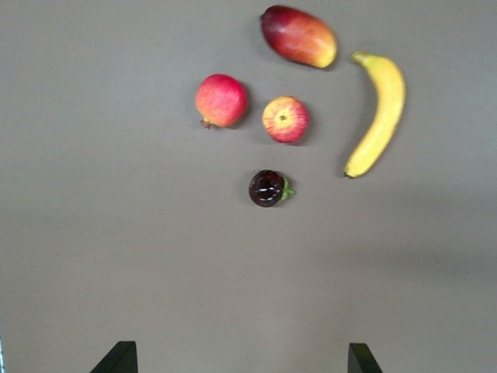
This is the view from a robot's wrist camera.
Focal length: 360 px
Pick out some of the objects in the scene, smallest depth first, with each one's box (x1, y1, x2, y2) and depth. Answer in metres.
red apple: [261, 6, 337, 68], 0.512 m
yellow banana: [344, 51, 405, 178], 0.527 m
red apple: [262, 96, 309, 143], 0.535 m
red apple: [195, 74, 248, 129], 0.535 m

